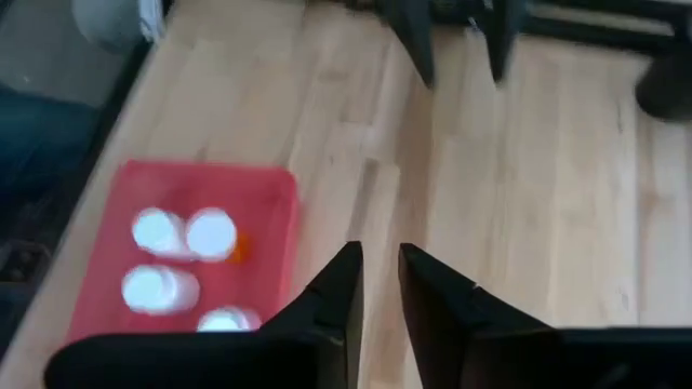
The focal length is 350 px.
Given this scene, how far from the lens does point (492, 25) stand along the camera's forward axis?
0.952ft

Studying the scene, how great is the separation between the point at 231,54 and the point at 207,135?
122mm

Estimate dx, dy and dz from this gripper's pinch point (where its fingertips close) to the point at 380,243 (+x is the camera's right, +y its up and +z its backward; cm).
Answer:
(2.0, -3.5, -27.7)

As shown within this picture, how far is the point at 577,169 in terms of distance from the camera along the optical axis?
40.5 centimetres

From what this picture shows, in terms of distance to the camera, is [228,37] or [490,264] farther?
[228,37]

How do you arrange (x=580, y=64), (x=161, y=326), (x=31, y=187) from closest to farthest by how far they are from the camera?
(x=161, y=326) → (x=31, y=187) → (x=580, y=64)

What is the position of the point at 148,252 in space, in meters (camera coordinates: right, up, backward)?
(-0.227, -0.063, -0.386)

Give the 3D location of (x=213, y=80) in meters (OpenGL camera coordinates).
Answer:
(-0.182, 0.151, -0.455)

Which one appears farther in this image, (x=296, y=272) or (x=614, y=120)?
(x=614, y=120)

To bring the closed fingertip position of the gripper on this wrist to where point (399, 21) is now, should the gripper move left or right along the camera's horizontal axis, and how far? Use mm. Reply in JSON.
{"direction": "right", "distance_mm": 27}

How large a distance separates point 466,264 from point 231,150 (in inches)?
11.93

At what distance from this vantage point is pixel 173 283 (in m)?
0.325

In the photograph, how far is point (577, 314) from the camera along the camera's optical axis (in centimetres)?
35.7

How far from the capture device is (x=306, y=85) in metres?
0.450

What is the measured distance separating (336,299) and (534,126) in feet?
1.421

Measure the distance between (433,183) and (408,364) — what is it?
0.196 meters

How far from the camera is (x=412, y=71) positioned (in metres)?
0.452

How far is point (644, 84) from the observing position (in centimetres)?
41.6

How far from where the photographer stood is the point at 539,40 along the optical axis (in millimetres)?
461

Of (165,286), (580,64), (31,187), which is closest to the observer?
(165,286)

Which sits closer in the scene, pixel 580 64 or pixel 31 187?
pixel 31 187

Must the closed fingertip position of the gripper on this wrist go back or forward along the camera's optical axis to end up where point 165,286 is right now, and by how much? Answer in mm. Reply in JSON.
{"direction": "forward", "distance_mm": 207}

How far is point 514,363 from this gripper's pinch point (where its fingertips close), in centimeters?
6.5

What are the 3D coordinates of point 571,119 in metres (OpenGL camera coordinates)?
(0.269, 0.093, -0.425)

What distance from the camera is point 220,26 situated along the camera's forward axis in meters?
0.482

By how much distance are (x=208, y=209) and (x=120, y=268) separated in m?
0.110

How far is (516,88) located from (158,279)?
455 mm
